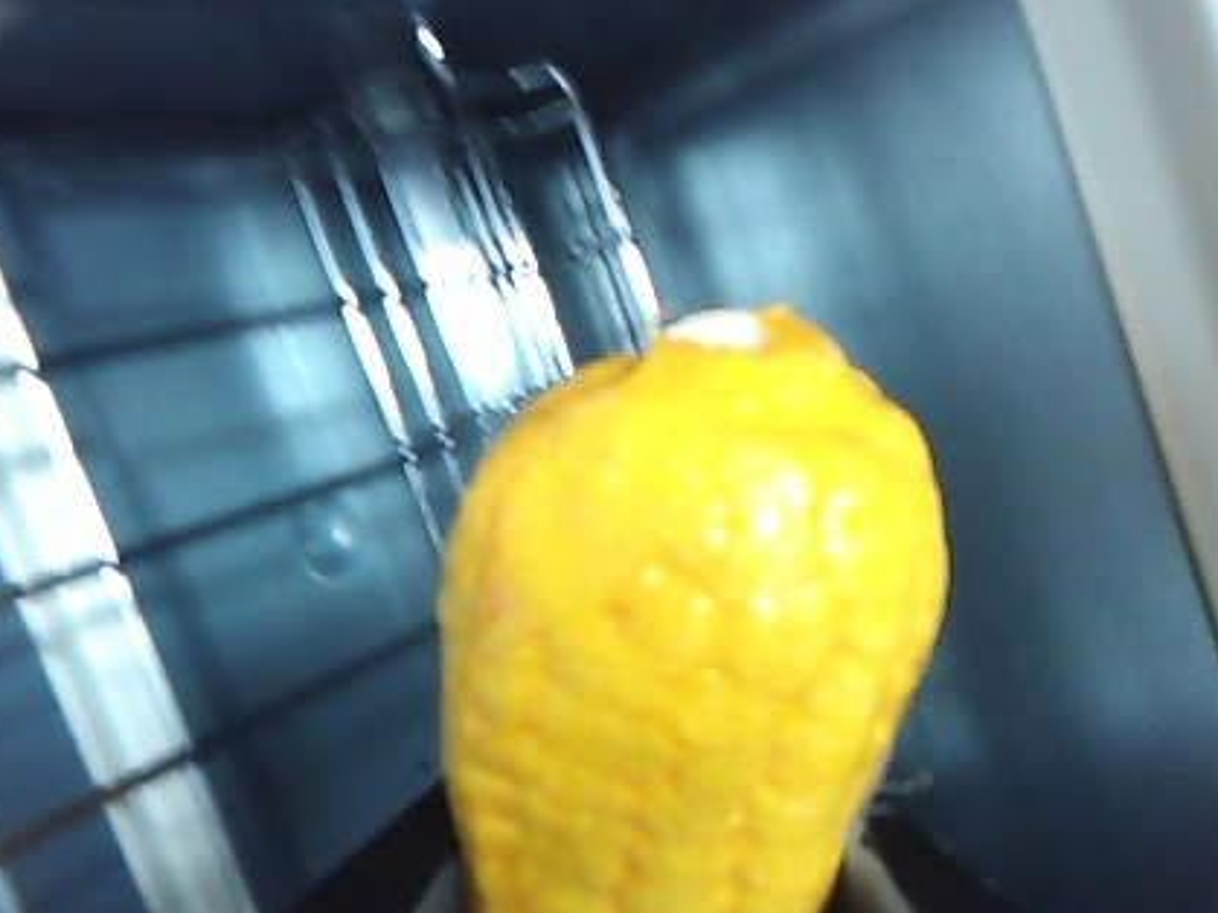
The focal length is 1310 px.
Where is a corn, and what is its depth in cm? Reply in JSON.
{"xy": [699, 559], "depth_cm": 8.8}
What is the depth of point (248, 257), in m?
0.237
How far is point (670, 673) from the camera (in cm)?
9.1
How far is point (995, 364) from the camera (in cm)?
28.4
